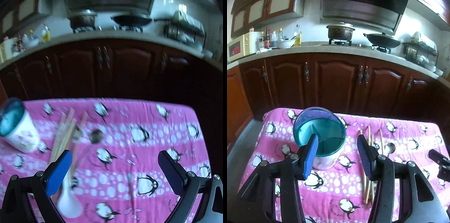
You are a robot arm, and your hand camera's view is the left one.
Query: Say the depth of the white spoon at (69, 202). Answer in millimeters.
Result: Depth: 160 mm.
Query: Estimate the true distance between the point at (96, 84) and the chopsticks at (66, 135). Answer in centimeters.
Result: approx 57.4 cm
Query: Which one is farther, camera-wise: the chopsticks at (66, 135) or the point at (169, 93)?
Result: The point at (169, 93) is further.
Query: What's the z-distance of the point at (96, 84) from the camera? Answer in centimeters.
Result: 80.1 cm or so.
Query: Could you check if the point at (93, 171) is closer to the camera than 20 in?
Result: yes
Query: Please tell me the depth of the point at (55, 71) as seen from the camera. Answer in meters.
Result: Its depth is about 0.708 m.
